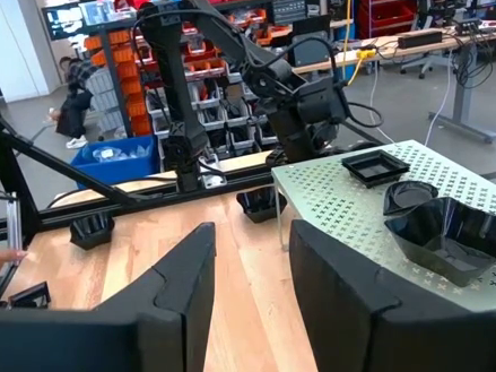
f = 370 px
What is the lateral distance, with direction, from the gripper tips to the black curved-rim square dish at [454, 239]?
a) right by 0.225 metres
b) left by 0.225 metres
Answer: a
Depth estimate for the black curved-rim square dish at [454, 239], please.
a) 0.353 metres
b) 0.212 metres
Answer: a
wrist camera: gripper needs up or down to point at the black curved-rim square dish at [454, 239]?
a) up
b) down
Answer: b
